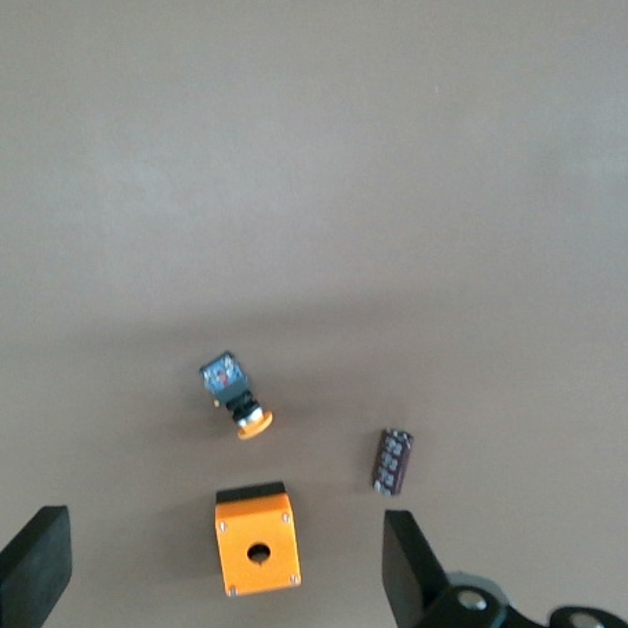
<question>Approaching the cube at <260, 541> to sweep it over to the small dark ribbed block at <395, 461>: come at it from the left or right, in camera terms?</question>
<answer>Left</answer>
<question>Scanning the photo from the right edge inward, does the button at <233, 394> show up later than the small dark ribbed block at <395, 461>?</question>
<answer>Yes</answer>
